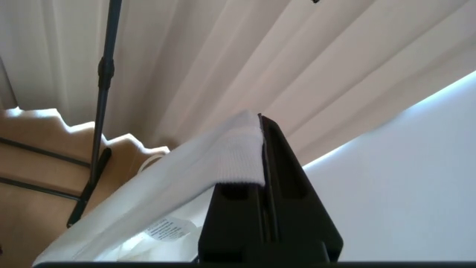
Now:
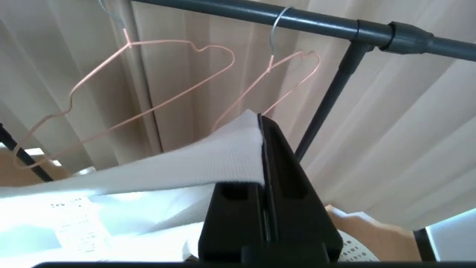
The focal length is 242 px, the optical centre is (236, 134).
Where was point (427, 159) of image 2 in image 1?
[271, 109]
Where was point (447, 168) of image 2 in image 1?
[285, 122]
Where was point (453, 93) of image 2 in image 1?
[286, 39]
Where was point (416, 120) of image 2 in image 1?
[261, 63]
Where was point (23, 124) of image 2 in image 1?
out of view
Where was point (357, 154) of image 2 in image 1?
[216, 91]
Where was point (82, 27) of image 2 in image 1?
out of view
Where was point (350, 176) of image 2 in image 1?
[211, 117]
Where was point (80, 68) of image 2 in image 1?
out of view
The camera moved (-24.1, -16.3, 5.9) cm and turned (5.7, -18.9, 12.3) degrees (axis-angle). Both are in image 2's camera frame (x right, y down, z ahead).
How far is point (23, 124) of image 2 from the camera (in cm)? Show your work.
Same point in image 1: out of view, so can't triangulate
Estimated depth ≈ 109.3 cm
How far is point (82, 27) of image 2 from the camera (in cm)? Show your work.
Same point in image 1: out of view, so can't triangulate
Estimated depth ≈ 64.9 cm
